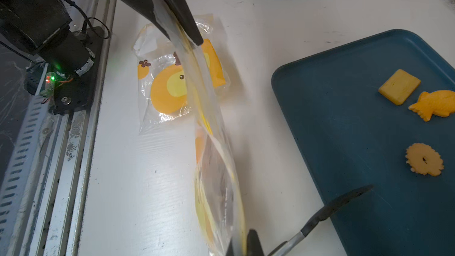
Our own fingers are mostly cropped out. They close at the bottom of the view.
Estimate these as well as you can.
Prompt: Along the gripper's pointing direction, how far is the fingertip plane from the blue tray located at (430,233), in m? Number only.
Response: 0.093

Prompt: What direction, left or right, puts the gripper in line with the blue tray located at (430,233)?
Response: right

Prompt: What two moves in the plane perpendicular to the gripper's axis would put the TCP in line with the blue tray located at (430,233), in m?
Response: 0.210 to the right, 0.111 down

